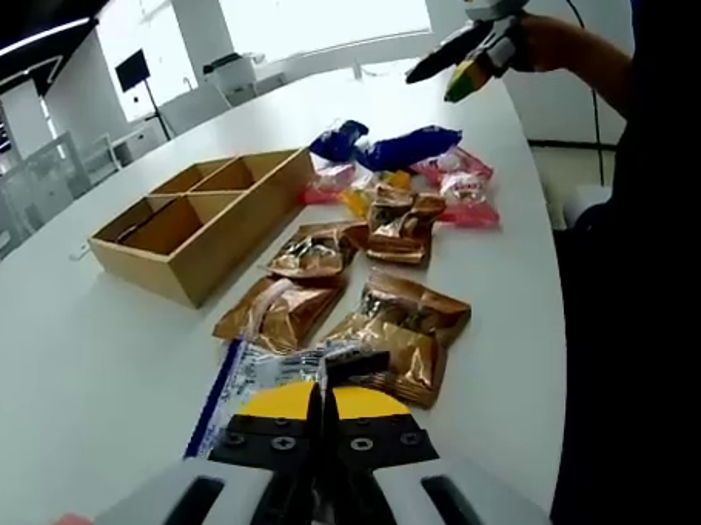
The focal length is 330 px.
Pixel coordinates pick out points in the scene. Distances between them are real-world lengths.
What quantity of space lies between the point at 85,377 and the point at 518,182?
16.27 inches

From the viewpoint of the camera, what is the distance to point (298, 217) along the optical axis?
0.30m

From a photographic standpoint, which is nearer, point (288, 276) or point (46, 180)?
point (288, 276)

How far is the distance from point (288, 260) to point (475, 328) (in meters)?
0.14

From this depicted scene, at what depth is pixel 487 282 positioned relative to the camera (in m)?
0.19

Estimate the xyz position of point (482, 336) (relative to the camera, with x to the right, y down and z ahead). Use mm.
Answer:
(72, 40, 161)

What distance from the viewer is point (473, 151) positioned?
0.34 meters

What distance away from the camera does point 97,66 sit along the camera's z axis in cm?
283.4

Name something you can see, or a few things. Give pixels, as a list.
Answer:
- wooden box [207, 220]
- silver packet [245, 374]

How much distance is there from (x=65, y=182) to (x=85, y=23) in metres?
4.03

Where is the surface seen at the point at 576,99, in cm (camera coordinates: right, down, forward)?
(164.1, -107.3, 163.8)

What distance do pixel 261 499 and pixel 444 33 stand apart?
2.47 m

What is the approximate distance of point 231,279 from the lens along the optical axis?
0.25 m

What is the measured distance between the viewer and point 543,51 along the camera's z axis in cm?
24.4

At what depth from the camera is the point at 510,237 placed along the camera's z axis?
0.706 feet

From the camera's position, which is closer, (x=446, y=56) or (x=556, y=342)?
(x=556, y=342)

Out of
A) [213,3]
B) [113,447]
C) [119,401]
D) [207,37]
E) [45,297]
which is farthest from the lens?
[207,37]

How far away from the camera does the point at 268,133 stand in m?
0.65
